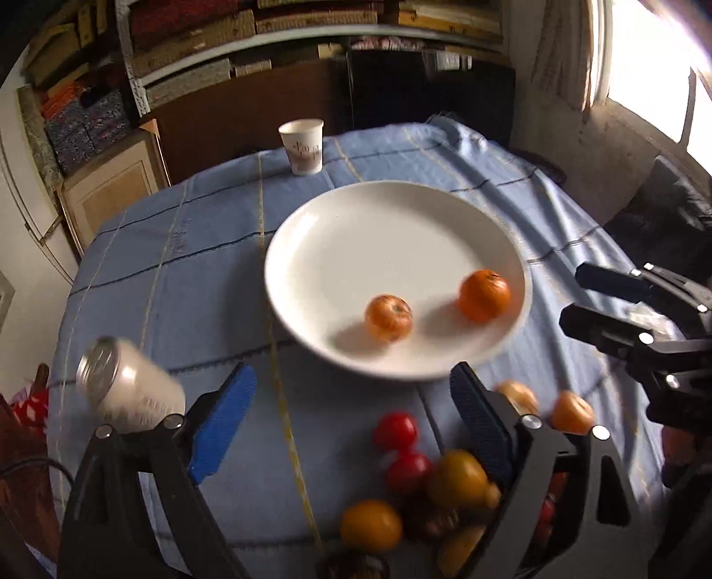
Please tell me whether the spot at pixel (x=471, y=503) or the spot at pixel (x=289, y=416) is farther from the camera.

Probably the spot at pixel (x=289, y=416).

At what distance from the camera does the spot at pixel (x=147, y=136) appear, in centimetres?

I'd estimate 76.8 centimetres.

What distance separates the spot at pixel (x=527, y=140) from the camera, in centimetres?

It's roughly 117.5 centimetres from the lens.

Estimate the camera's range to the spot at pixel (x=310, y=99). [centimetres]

Maybe 96.6 centimetres.

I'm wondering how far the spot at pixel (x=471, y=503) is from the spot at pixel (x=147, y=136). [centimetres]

Straight line: 139.0 centimetres.

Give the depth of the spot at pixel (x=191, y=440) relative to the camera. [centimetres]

6.3 centimetres.

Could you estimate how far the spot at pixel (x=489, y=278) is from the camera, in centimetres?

Close to 21.0 centimetres.

